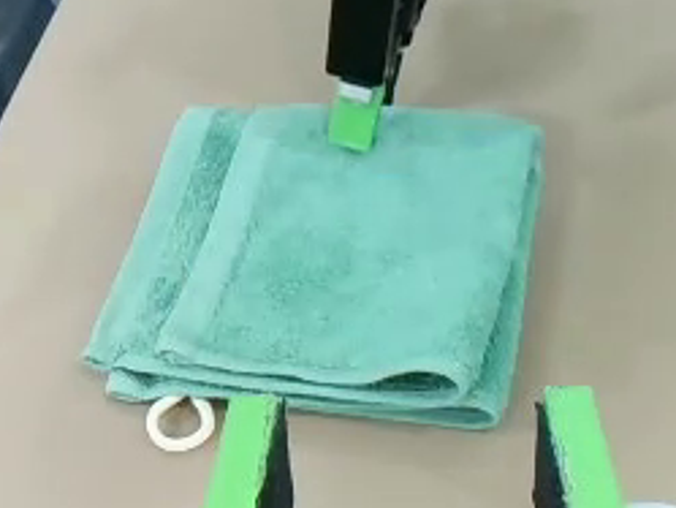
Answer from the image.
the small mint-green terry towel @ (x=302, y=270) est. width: 19.6 cm.
